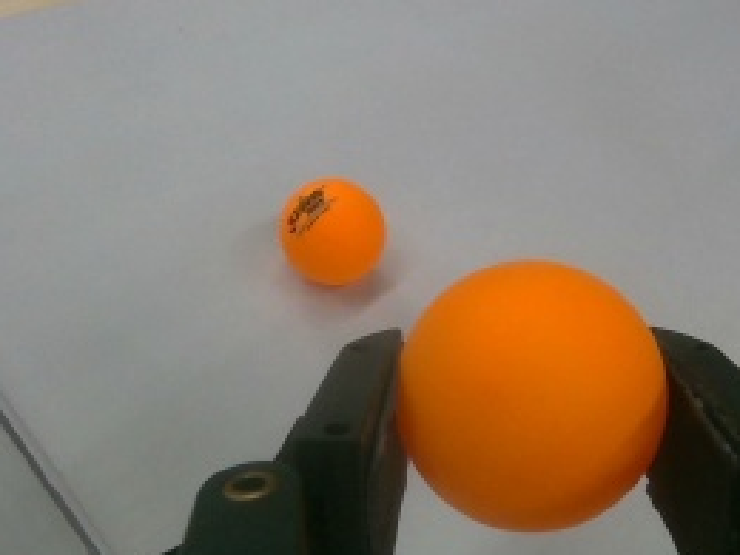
### Determine the physical width of the orange ball at <533, 397>. Round it.
3 centimeters.

### Find the distance between the orange ball at <533, 397> and the camera. Round it.
7 centimeters.

